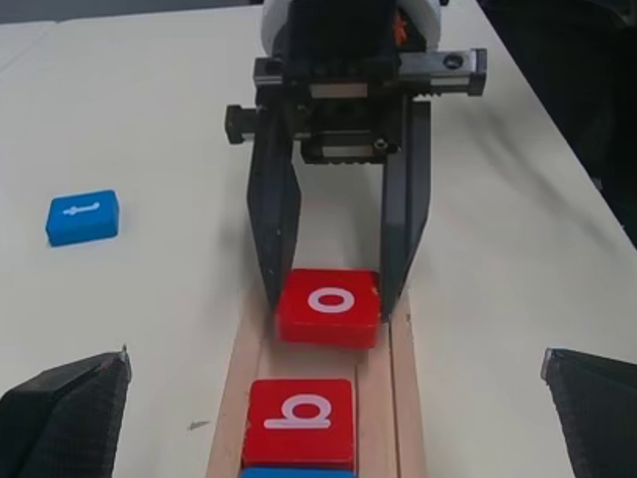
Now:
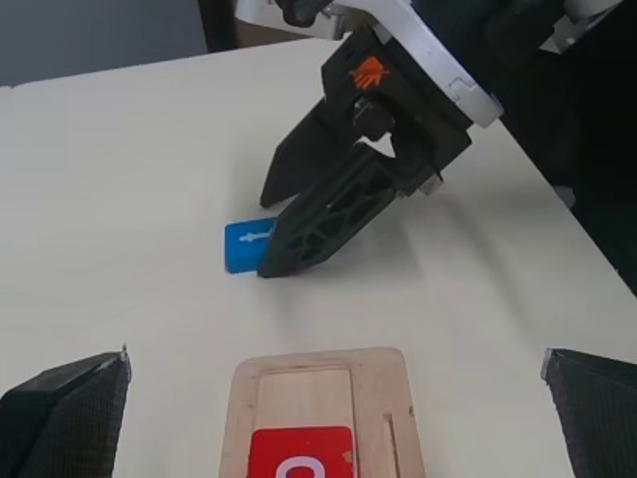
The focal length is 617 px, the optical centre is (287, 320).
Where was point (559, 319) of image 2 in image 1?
[558, 275]
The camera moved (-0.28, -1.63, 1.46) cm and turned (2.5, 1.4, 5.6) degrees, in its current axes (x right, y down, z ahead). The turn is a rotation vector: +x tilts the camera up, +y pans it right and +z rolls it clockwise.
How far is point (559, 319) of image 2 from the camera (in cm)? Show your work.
Same point in image 1: (558, 275)
Lens distortion: small
With the camera's turn undone = (558, 275) rotated by (-2.5, -1.4, -5.6) degrees = (535, 277)
Shift in y = 277 - 319 = -42 px
Pixels from centre = 277 - 320 = -43 px
Depth = (focal length * move down - pixels from centre * move ahead) / shift = (617 * (-1.63) - (-43) * 1.46) / (-42) = (-1005.71 - (-62.78)) / (-42) = -942.93 / (-42) = 22.5 cm
